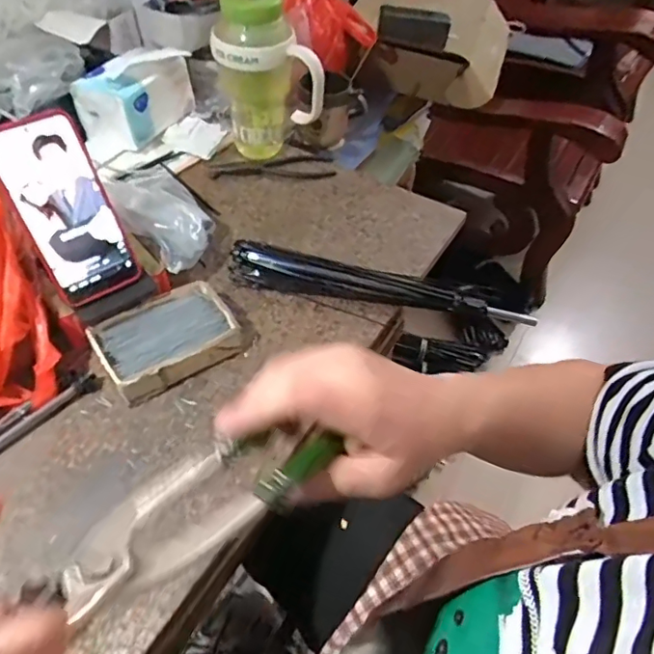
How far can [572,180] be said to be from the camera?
1476 mm

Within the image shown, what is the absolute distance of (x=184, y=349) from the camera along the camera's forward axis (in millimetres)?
542

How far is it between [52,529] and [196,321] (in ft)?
0.76

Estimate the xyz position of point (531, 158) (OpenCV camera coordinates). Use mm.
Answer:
(532, -439, 1408)

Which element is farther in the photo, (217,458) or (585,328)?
(585,328)

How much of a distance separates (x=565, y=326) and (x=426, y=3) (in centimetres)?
116.6

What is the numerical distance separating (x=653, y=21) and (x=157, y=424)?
5.539 ft

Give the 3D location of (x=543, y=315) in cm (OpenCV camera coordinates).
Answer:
(74.2, -3.8, 185.1)

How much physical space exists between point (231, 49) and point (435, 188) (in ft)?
3.83

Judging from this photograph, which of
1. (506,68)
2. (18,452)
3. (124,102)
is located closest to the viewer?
(18,452)

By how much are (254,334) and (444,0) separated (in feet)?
3.34

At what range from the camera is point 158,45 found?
825mm

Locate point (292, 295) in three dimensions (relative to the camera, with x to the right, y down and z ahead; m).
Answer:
(-0.039, -0.036, 0.614)

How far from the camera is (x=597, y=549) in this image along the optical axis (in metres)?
0.25

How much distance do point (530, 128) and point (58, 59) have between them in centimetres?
103.4

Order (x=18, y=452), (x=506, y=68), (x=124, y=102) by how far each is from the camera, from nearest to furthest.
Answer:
(x=18, y=452) → (x=124, y=102) → (x=506, y=68)

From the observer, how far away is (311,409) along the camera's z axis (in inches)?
9.59

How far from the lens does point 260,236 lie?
27.51 inches

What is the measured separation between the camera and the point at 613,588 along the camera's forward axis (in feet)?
0.76

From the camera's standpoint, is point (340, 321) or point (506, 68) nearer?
point (340, 321)

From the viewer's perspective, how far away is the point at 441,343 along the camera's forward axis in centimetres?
148.9

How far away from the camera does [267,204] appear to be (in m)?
0.74

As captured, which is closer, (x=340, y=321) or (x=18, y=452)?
(x=18, y=452)
